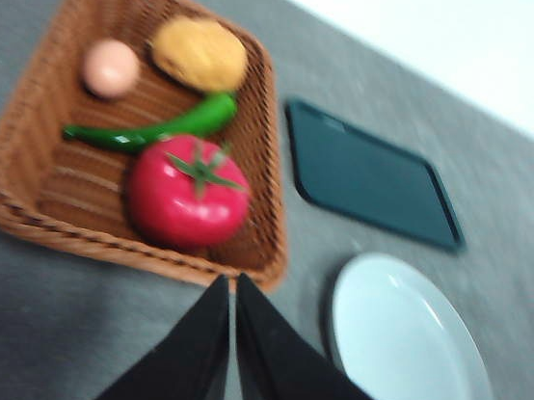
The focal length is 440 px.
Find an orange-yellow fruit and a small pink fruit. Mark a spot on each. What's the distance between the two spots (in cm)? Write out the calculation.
Orange-yellow fruit: at (199, 52), depth ≈ 38.5 cm
Small pink fruit: at (111, 67), depth ≈ 34.2 cm
Difference across the image ≈ 7.0 cm
Depth difference = 38.5 − 34.2 = 4.3 cm
Total distance = √(difference across the image² + depth difference²) = √(7.0² + 4.3²) = 8.2 cm
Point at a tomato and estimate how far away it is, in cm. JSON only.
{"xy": [189, 192], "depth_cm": 27.4}
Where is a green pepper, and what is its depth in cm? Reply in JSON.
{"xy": [153, 127], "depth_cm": 34.6}
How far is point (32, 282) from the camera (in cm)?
26.8
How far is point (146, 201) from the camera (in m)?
0.28
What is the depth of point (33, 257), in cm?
27.6
